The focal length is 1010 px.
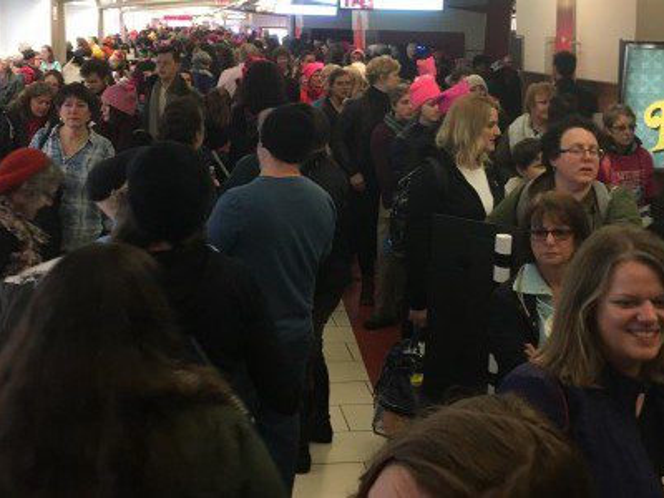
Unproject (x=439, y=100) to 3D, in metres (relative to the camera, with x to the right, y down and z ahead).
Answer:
(0.67, -0.93, 6.32)

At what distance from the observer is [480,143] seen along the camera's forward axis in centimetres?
468

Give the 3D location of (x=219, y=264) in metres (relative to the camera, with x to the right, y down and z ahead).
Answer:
(-0.28, 0.04, 2.53)

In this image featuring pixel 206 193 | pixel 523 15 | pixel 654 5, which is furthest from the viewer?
pixel 523 15

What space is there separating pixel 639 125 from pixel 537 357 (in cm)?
497

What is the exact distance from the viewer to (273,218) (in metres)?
3.35

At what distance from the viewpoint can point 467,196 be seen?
4568 mm

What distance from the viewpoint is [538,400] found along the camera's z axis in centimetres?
200

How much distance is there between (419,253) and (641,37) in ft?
12.8

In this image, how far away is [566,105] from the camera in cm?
658

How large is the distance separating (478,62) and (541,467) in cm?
1099

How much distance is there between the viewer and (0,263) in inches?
128

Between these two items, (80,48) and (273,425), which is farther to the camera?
(80,48)

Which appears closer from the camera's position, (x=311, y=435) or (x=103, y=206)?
(x=103, y=206)

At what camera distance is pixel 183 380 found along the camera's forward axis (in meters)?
1.73

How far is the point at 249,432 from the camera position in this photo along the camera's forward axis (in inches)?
74.2

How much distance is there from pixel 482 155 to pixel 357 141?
2.80 metres

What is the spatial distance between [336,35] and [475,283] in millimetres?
18846

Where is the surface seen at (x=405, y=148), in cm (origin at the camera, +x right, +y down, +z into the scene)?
(45, -62, 620)

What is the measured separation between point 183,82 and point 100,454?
6.26m

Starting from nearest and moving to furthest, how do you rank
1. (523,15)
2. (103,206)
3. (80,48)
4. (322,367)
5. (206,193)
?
(206,193), (103,206), (322,367), (523,15), (80,48)

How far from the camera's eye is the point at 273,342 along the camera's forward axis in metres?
2.70

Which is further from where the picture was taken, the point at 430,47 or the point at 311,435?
the point at 430,47
